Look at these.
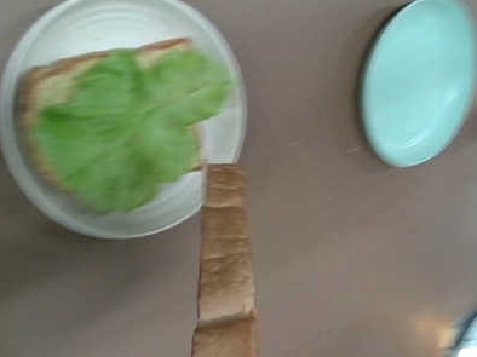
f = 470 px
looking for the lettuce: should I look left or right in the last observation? Left.
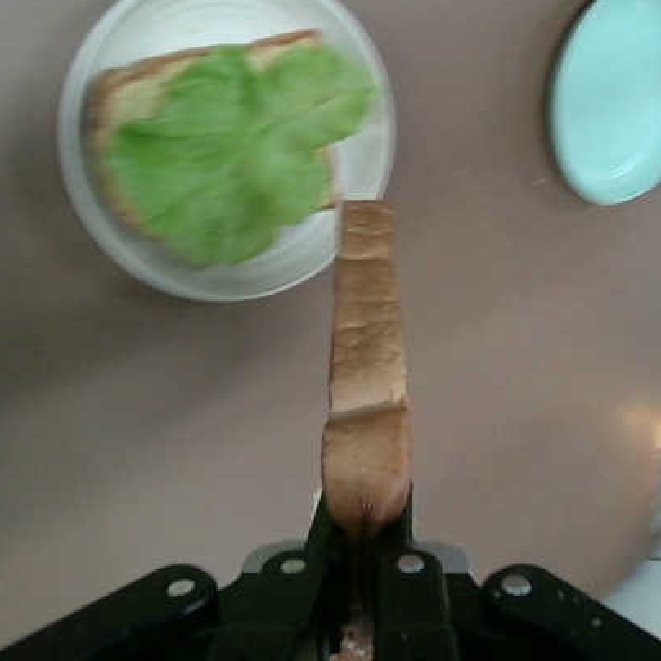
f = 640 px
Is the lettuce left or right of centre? Left.
